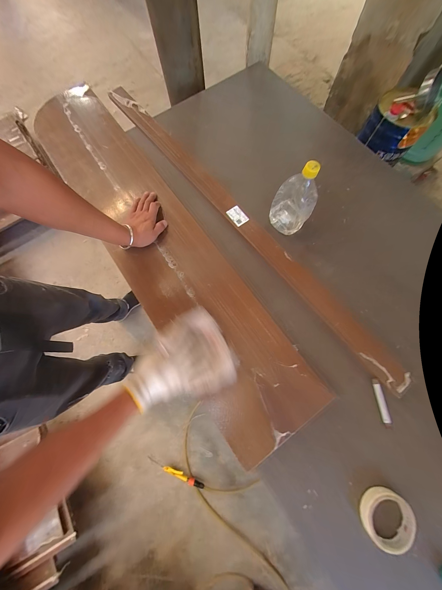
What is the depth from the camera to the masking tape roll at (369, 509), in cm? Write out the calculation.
Edges: (387, 487), (387, 553)
Physical size parallel to the image plane ≈ 13.0 cm
Size in the image = 553 - 487 = 66 px
Focal length ≈ 200 px
Distance from the camera = focal length * physical size / size in the image = 200 * 13.0 / 66 = 39.4 cm
